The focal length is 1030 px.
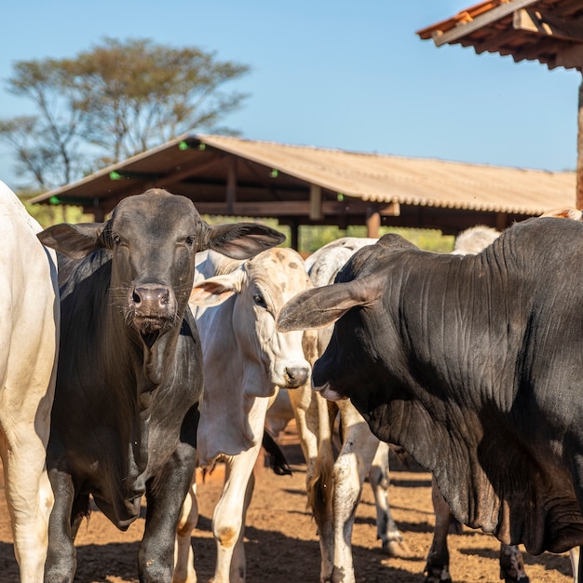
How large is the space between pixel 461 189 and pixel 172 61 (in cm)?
2194

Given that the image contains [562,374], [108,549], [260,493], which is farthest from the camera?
[260,493]

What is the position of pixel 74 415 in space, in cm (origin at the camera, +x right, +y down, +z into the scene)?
(-95, 54, 452)

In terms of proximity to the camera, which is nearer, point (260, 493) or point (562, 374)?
point (562, 374)

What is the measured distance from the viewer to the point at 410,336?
374 cm

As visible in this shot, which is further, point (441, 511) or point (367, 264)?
point (441, 511)

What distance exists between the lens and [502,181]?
1866 centimetres

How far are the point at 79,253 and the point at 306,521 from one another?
459 cm

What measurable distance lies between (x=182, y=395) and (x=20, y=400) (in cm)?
72

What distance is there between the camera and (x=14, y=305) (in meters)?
3.97

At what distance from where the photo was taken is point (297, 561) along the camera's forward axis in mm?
7098

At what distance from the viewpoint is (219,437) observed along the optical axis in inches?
231

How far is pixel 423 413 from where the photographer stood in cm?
381

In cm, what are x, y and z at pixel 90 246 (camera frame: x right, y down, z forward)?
(-86, -19, 441)

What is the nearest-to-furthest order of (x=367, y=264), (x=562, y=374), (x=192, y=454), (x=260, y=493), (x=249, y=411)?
1. (x=562, y=374)
2. (x=367, y=264)
3. (x=192, y=454)
4. (x=249, y=411)
5. (x=260, y=493)

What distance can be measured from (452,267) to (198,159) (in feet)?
40.3

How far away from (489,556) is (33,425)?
4.00 metres

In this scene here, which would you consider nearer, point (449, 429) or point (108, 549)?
point (449, 429)

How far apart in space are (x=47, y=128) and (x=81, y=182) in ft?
71.2

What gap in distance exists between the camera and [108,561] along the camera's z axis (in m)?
6.92

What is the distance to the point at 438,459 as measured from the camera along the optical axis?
12.5 feet

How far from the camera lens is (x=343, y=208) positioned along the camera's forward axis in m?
14.1

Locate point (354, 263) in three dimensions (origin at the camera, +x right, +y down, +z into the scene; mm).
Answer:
(245, -111, 4039)
